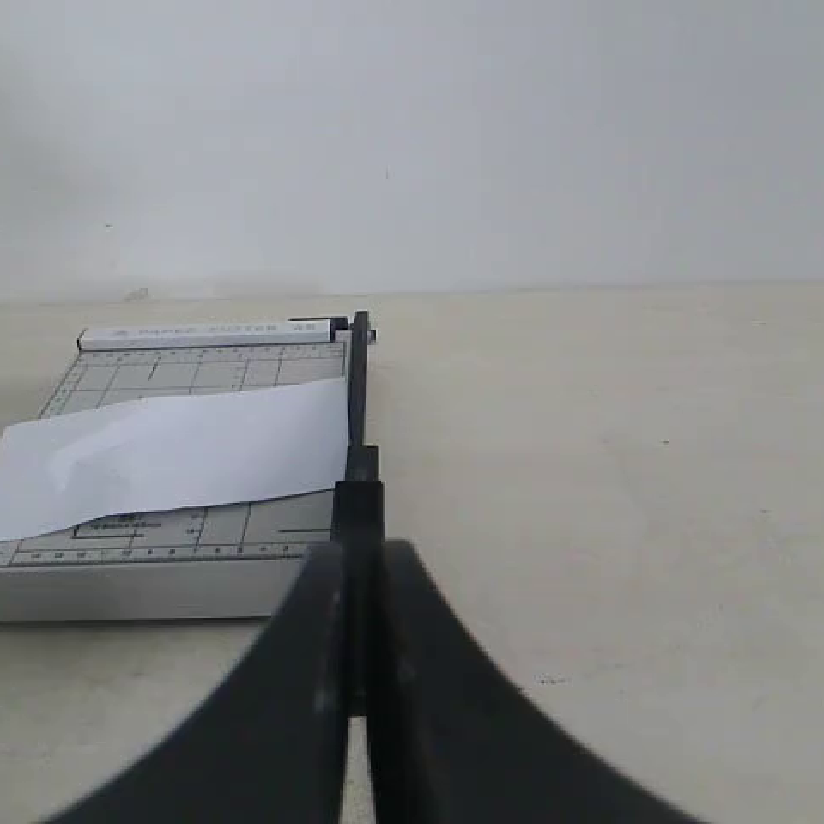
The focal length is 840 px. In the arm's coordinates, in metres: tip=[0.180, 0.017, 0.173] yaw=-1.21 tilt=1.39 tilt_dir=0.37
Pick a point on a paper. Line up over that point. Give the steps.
Paper: pixel (232, 447)
Going straight down, the gripper lands: below the picture
Error right in the picture ≈ -0.076 m
Error up in the picture ≈ 0.272 m
Picture right, in the arm's axes = (cos(yaw), sin(yaw)) = (cos(-1.21), sin(-1.21)) = (0.353, -0.936)
Picture up, in the arm's axes = (-sin(yaw), cos(yaw)) = (0.936, 0.353)
Move = error right × picture right + error up × picture up = -0.076 × (0.353, -0.936) + 0.272 × (0.936, 0.353) = (0.228, 0.167) m
New position = tip + move = (0.180, 0.017) + (0.228, 0.167) = (0.408, 0.184) m
Length of the move = √(0.228² + 0.167²) = 0.283 m
Lined up before the move (within 0.02 m)? 0.283 ≥ 0.02, so no
